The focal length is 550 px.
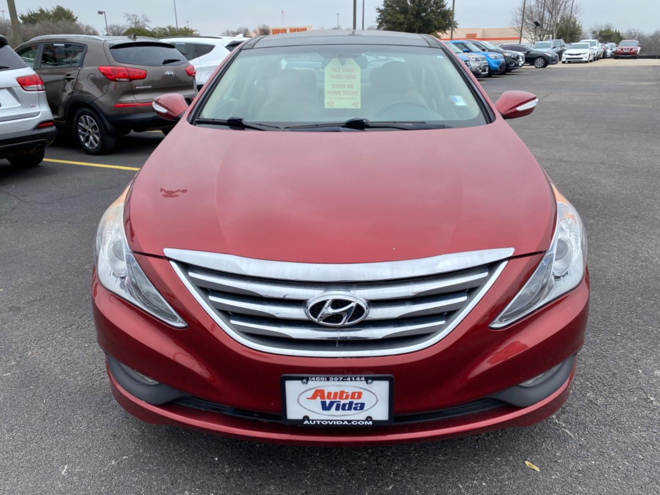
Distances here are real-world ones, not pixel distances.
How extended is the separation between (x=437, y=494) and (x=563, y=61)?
43.8 metres

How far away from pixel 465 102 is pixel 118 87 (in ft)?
18.1

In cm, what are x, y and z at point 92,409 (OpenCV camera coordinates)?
(-100, 68, 230)

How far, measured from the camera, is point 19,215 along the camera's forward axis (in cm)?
490

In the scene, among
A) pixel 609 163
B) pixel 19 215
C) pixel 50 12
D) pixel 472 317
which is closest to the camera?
pixel 472 317

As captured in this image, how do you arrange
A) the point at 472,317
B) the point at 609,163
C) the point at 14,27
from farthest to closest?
the point at 14,27 → the point at 609,163 → the point at 472,317

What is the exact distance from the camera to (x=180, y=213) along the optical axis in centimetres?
187

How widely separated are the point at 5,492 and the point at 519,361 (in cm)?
177

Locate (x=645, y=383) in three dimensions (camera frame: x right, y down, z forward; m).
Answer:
(1.38, 0.59, 2.39)

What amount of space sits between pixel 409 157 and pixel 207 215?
862 millimetres

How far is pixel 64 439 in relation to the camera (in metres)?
2.12

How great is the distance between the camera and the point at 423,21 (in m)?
51.2

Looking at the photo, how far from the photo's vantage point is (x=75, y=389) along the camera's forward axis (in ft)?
7.97

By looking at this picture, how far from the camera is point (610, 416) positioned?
7.17 feet

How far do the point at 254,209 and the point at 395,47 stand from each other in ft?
5.84

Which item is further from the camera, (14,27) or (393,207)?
(14,27)

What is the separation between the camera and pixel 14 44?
1462 cm

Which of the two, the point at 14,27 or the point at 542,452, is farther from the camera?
the point at 14,27

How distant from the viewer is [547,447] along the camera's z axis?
204 centimetres

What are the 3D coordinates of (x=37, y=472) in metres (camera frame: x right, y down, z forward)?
(-1.05, 0.81, 1.96)

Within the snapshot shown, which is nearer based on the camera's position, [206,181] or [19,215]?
[206,181]

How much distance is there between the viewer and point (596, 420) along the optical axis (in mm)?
2162

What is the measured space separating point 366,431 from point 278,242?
63cm
